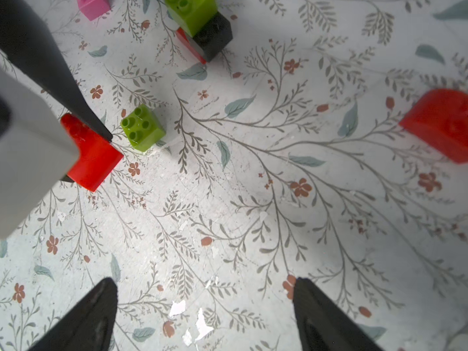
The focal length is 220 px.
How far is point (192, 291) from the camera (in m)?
0.20
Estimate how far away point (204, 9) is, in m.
0.18
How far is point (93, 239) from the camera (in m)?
0.23
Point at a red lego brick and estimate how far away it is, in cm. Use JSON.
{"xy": [451, 119], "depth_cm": 15.5}
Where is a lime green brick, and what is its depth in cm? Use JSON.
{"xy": [141, 127], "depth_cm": 21.1}
